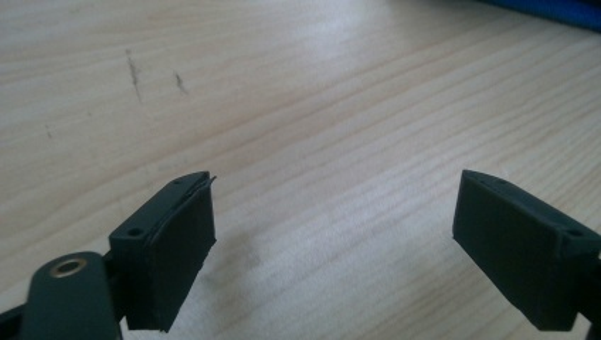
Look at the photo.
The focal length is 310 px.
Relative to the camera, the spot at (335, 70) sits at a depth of 16.4 cm.
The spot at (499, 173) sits 13.2 cm from the camera.
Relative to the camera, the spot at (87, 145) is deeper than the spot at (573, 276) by 7.7 cm.
